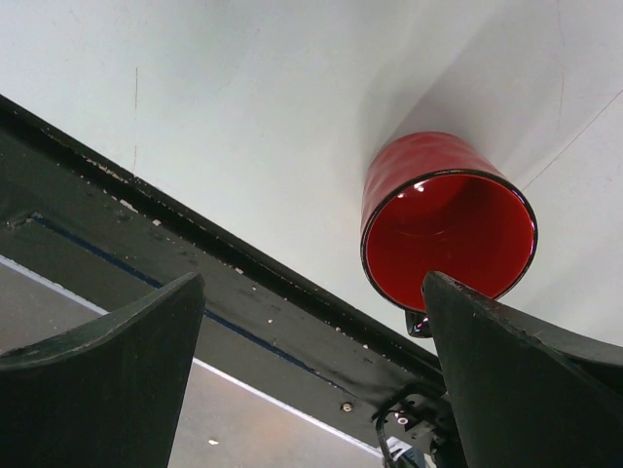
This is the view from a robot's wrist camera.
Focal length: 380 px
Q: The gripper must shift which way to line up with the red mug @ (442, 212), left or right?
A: right
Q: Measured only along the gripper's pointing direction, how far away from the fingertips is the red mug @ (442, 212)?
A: 10.2 centimeters
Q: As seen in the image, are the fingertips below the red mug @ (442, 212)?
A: yes
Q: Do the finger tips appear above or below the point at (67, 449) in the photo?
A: above
